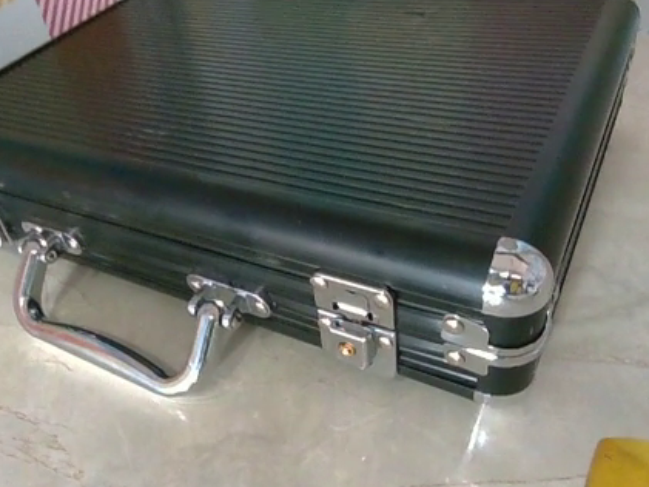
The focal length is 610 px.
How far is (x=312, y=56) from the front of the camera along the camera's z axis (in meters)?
0.272

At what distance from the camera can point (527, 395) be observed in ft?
0.674

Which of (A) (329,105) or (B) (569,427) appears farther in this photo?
(A) (329,105)

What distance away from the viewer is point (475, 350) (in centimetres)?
17.8

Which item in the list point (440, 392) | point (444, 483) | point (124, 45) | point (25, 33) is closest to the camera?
point (444, 483)

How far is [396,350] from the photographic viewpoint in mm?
193

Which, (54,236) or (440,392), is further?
(54,236)

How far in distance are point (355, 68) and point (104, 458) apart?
181 mm

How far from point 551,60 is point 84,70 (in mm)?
215

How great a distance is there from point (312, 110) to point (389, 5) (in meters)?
0.109

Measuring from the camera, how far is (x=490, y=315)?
0.544 ft

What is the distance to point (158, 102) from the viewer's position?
254 mm

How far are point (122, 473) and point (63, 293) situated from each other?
10.2 centimetres

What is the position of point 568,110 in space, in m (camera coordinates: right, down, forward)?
(0.083, -0.046, 0.214)

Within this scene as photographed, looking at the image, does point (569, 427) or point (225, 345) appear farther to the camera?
point (225, 345)

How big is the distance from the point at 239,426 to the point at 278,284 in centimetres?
5.2

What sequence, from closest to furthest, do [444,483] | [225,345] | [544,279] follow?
[544,279] < [444,483] < [225,345]

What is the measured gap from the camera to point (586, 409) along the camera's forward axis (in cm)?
20.0

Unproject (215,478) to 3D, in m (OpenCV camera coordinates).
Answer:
(-0.035, 0.076, 0.192)

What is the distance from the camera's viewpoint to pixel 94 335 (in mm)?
232

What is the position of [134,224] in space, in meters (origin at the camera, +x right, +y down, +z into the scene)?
(-0.070, -0.007, 0.218)

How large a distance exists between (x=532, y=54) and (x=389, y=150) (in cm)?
8.6

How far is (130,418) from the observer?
0.213 meters
